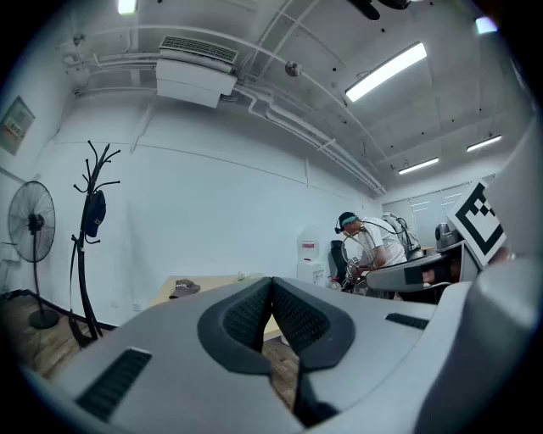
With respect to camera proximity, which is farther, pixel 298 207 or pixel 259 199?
pixel 298 207

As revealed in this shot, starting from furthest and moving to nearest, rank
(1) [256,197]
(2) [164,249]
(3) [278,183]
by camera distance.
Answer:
(3) [278,183]
(1) [256,197]
(2) [164,249]

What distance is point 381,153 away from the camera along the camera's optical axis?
3.77 metres

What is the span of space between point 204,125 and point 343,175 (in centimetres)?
387.0

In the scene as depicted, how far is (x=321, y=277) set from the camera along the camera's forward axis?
73.32 inches

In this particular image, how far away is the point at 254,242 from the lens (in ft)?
5.77

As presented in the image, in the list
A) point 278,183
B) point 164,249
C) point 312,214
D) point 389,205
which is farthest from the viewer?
point 389,205

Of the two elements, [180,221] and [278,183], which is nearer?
[180,221]

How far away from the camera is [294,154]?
261.6 cm

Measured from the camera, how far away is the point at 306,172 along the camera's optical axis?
2.68 m

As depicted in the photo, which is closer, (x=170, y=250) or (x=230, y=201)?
(x=170, y=250)

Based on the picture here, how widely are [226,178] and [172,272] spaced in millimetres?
1386

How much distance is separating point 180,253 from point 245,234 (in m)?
0.85

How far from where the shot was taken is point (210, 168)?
1641 mm

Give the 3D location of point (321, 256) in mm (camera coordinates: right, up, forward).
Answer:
(981, -826, 2415)

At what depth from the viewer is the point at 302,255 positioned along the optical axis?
6.737 feet

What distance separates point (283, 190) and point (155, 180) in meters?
1.92

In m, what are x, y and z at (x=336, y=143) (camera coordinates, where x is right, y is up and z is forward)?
(1.325, 1.504, 2.321)

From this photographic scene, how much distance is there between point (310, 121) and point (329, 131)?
0.54 meters

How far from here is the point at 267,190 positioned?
2.06 meters

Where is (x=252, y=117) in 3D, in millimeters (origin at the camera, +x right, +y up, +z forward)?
(-422, 2015, 2241)

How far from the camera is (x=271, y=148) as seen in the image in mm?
2302

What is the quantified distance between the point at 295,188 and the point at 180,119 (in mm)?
2336
